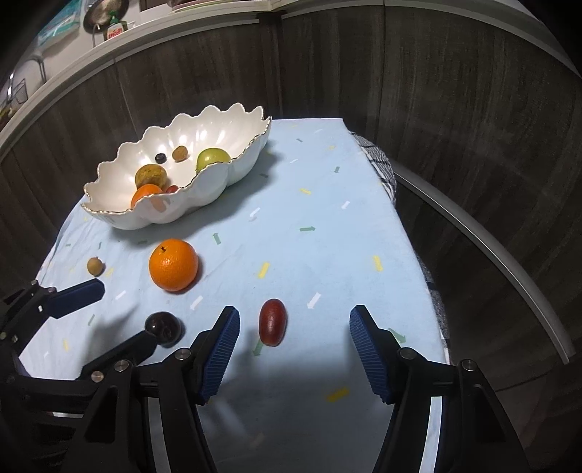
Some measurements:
Can you tell how far the red oblong fruit is from the camera?
Options: 141 millimeters | 216 millimeters | 505 millimeters | 330 millimeters
141 millimeters
How wide must the gripper open to fit around the red oblong fruit?
Options: 9 millimeters | 81 millimeters | 19 millimeters | 40 millimeters
19 millimeters
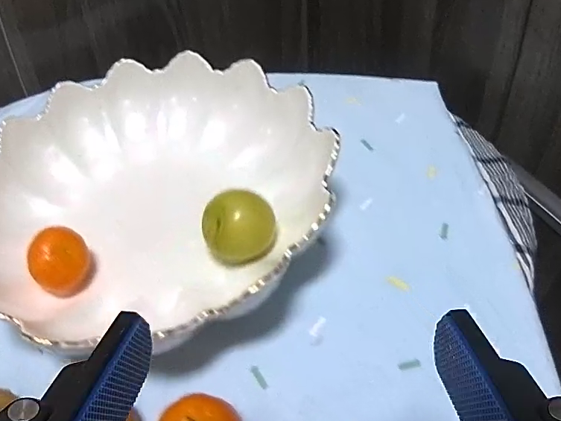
Can you tell how far the green fruit is from the camera?
Options: 283 millimeters | 557 millimeters | 397 millimeters | 202 millimeters
283 millimeters
How wide must the gripper open to fit around the green fruit?
Options: 47 millimeters | 25 millimeters | 13 millimeters | 7 millimeters
47 millimeters
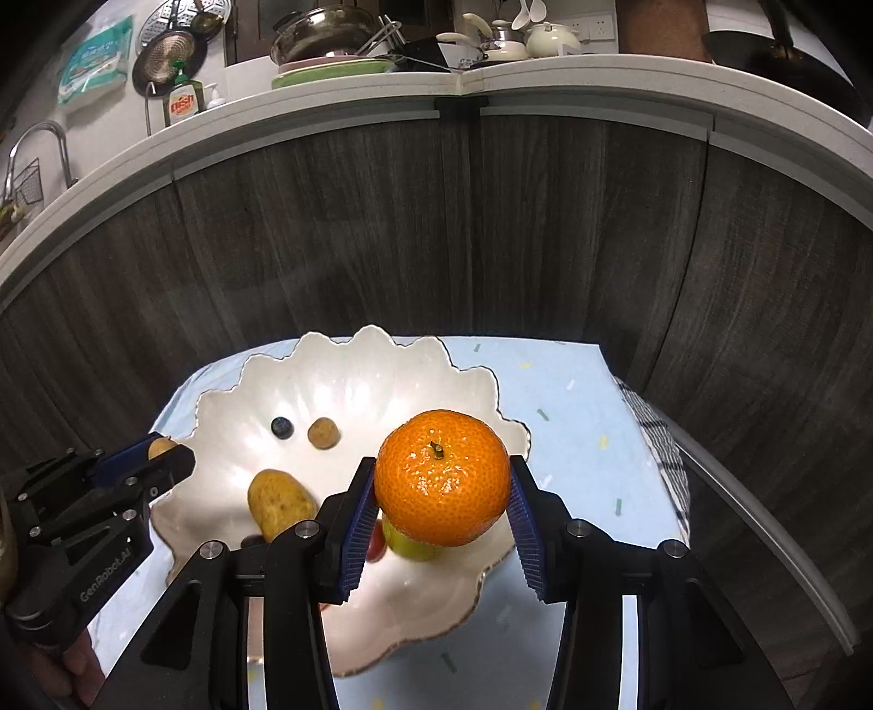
Can you tell how far the yellow-brown oblong fruit is from the camera?
Options: 205 millimeters | 356 millimeters
205 millimeters
How wide must the gripper open to fit around the mandarin orange?
Options: 89 millimeters | 42 millimeters
42 millimeters
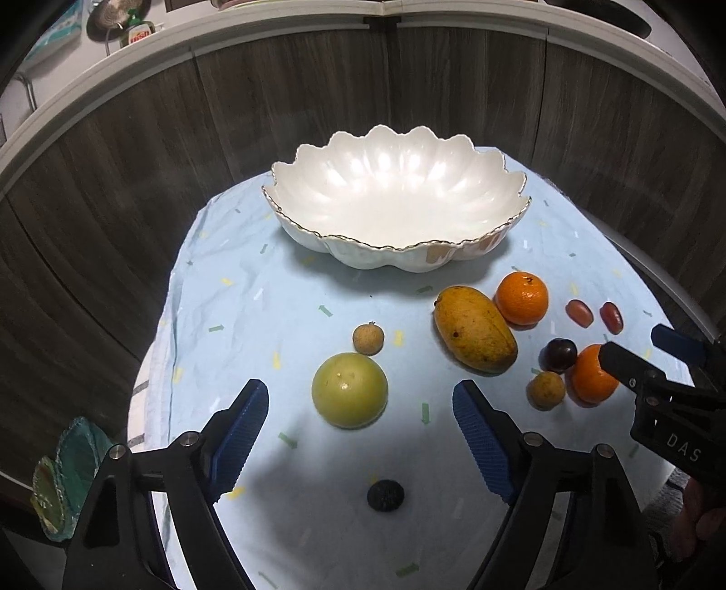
Can you tell how far the green round fruit is from the camera?
Options: 150 millimeters | 74 millimeters
150 millimeters
How wide must the gripper open to fit around the green round fruit?
Options: 23 millimeters | 92 millimeters | 46 millimeters | 182 millimeters
46 millimeters
